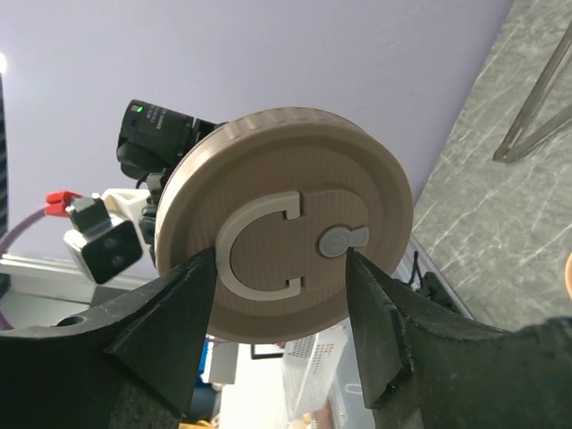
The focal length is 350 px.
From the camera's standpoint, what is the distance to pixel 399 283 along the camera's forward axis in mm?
102

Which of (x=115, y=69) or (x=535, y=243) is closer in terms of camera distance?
(x=535, y=243)

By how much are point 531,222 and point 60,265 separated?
94.2 cm

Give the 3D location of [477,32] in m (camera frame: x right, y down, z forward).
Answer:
(0.355, -0.345, 0.667)

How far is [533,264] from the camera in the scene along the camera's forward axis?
0.484m

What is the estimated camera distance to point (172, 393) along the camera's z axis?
0.308ft

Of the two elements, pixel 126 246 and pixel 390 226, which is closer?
pixel 390 226

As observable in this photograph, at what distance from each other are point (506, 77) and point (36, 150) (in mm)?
902

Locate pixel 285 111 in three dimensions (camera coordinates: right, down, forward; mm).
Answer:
(-3, -38, 131)

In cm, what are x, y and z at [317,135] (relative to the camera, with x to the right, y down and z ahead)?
(0.9, -2.8, 12.6)

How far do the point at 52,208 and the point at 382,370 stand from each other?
0.861ft

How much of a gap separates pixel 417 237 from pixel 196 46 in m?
0.591

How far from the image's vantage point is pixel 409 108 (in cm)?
72.7

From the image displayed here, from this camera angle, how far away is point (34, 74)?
641 mm

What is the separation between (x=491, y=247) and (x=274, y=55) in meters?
0.507

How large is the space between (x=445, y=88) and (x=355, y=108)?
0.619ft

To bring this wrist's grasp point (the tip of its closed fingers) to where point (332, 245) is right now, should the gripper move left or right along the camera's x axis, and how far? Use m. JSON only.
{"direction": "right", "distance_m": 0.023}

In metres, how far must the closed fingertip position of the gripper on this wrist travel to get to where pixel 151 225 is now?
0.115

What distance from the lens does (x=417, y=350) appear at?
0.200ft

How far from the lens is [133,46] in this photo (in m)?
0.632

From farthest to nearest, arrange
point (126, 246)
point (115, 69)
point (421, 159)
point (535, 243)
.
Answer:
point (421, 159) → point (115, 69) → point (535, 243) → point (126, 246)

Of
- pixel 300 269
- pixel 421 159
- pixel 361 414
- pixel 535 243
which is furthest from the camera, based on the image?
pixel 361 414

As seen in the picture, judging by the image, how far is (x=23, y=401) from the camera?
48mm

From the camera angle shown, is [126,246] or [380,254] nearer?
[380,254]

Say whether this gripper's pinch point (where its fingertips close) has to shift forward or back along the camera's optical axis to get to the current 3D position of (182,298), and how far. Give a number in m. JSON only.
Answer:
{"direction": "back", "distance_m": 0.048}

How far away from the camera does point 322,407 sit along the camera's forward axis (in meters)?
1.060

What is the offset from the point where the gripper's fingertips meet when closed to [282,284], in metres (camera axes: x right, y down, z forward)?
(0.001, 0.014, 0.010)
